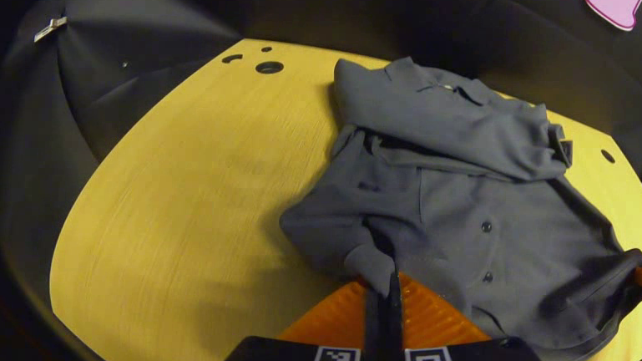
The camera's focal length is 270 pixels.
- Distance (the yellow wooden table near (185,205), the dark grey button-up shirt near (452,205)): 30.0 centimetres
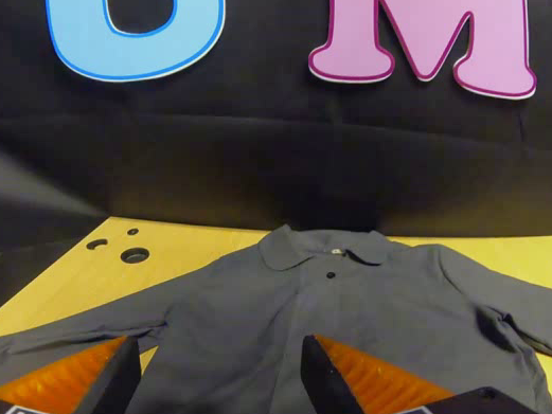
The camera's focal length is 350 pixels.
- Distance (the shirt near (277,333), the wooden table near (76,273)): 35.9 centimetres
